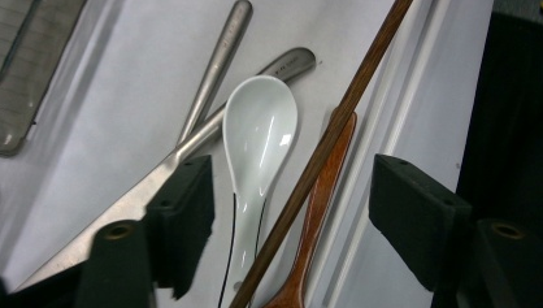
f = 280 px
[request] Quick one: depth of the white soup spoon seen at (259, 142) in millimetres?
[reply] About 163 millimeters.
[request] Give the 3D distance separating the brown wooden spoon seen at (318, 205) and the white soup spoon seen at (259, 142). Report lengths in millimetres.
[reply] About 50 millimeters.
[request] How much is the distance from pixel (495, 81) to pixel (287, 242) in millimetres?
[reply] About 209 millimeters.
